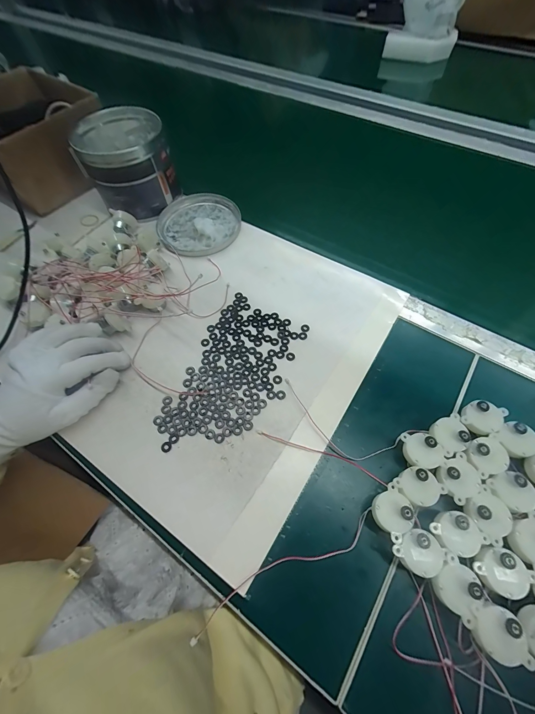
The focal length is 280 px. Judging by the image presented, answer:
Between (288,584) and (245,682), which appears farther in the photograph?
(245,682)

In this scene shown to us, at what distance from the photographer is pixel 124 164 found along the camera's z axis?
0.380m

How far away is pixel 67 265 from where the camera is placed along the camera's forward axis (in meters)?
0.367

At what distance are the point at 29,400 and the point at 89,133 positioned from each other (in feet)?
1.330

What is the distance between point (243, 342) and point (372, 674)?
1.022ft

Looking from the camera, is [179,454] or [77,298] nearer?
[179,454]

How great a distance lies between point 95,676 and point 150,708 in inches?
1.61

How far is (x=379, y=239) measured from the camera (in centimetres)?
107.2

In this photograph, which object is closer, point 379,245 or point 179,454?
point 179,454

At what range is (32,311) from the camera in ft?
1.140

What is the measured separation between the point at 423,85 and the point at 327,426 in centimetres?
103.6

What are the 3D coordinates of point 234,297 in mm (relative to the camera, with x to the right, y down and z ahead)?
(-44, -81, 381)

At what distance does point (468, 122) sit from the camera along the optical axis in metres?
0.582

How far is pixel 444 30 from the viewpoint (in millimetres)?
693

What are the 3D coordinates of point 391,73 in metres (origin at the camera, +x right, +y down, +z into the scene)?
(0.342, -0.780, 0.778)

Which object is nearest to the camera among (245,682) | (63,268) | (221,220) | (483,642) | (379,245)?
(483,642)

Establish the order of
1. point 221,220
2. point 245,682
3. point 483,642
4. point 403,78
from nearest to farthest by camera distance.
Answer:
point 483,642
point 245,682
point 221,220
point 403,78

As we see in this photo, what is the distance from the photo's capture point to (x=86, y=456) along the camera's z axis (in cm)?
29.1

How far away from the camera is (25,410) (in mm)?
277

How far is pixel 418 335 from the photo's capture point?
0.351 metres

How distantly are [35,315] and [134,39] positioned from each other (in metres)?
0.970

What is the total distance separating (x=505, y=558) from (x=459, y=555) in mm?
32

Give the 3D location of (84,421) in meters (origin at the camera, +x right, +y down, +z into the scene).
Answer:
(-0.200, 0.071, 0.309)
